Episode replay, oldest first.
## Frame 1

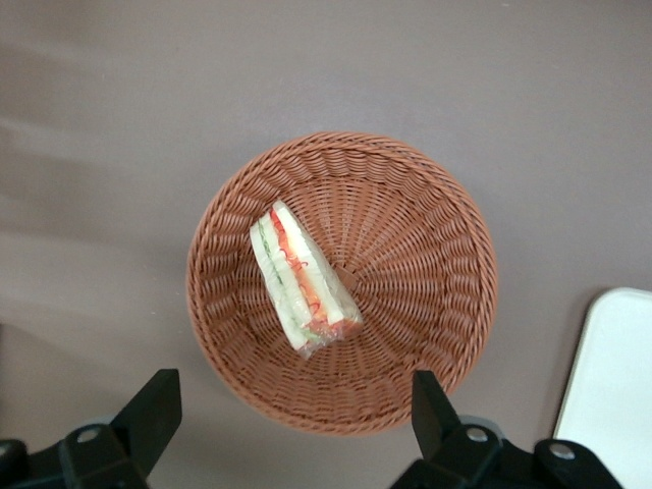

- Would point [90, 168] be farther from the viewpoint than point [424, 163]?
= yes
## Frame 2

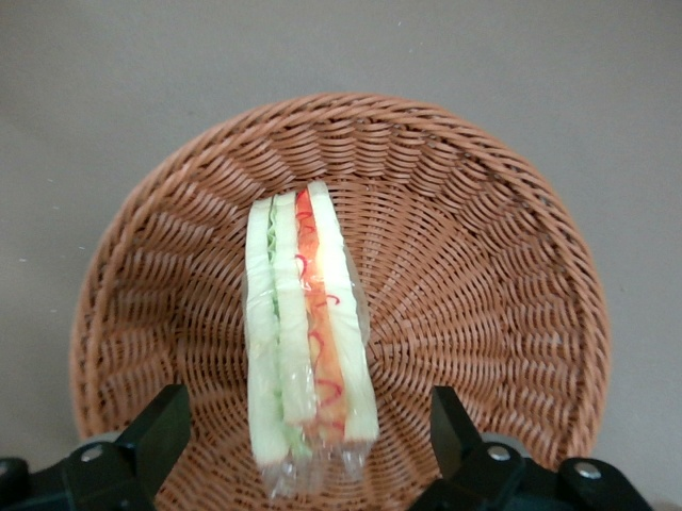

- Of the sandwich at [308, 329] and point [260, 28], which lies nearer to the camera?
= sandwich at [308, 329]
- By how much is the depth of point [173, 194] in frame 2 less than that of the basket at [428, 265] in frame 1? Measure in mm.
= 191
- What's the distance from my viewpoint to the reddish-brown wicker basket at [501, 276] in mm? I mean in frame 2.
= 270
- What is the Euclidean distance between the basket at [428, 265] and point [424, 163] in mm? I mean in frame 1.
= 110
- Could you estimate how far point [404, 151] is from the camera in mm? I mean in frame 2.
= 239
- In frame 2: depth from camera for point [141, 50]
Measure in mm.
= 260
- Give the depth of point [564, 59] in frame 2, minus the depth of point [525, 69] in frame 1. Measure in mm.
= -112
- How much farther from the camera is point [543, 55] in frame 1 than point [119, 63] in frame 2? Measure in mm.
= 138
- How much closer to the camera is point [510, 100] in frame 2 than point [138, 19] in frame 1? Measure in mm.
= 117
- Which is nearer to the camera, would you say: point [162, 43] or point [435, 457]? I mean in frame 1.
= point [435, 457]
